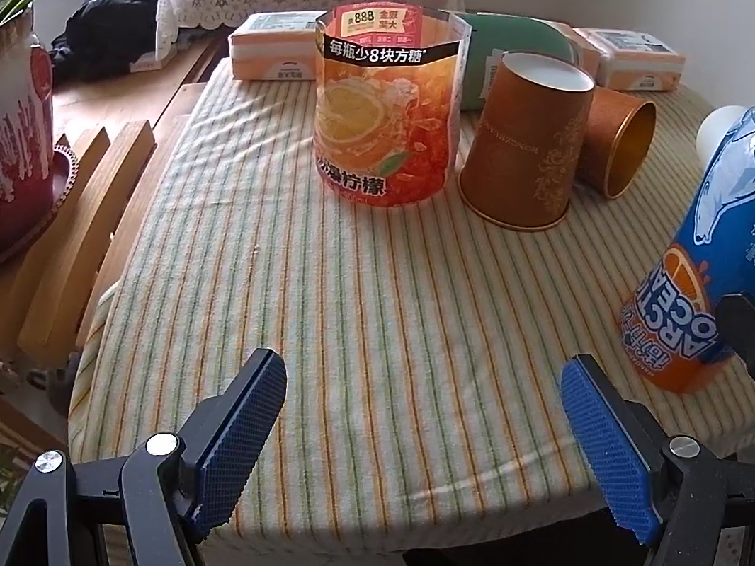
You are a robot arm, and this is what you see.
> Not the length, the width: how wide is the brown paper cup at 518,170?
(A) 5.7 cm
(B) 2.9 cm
(A)
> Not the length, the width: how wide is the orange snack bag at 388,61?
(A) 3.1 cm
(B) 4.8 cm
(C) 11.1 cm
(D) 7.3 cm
(D)
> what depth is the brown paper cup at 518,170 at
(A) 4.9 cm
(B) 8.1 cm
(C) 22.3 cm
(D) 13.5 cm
(C)
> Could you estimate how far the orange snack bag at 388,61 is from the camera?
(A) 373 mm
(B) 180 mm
(B)
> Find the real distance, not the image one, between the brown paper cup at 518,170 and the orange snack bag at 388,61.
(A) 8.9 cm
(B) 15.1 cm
(A)
